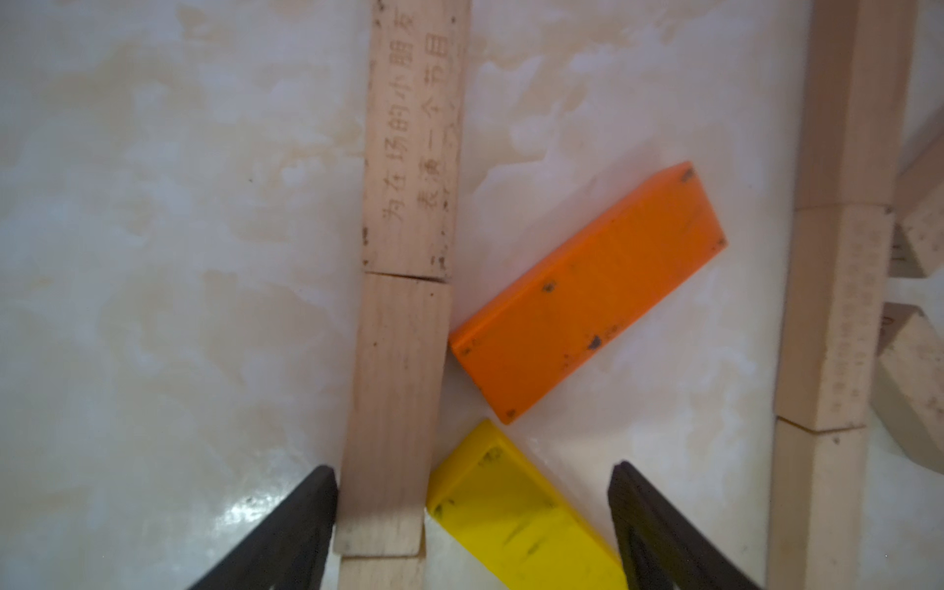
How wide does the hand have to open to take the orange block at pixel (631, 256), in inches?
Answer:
1.2 in
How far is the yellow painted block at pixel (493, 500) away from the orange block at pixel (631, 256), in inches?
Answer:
3.1 in
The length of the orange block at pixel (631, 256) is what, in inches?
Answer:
3.5 in
